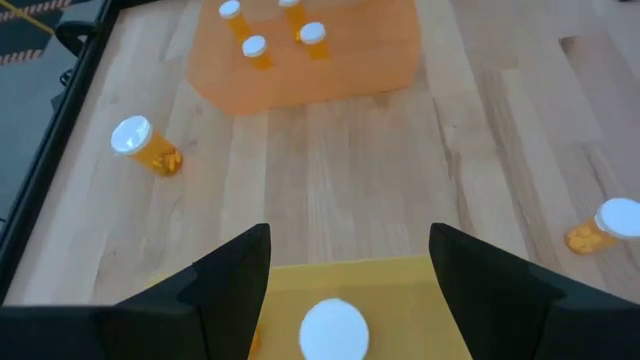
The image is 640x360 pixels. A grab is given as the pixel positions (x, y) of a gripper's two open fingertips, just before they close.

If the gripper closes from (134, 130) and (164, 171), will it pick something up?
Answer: Yes

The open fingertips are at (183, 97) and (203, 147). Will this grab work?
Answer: No

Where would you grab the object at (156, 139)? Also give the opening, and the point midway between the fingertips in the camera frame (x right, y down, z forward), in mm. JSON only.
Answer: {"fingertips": [[128, 171], [170, 127]], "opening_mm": 66, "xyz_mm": [-192, -38, 357]}

